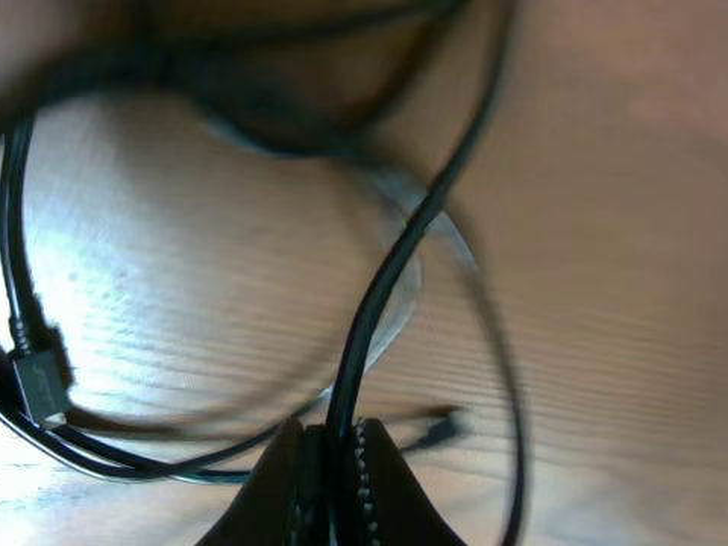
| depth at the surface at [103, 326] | 13 centimeters |
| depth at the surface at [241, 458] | 17 centimeters |
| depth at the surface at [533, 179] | 17 centimeters |
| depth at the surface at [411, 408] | 20 centimeters |
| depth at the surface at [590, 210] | 19 centimeters |
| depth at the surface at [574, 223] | 19 centimeters |
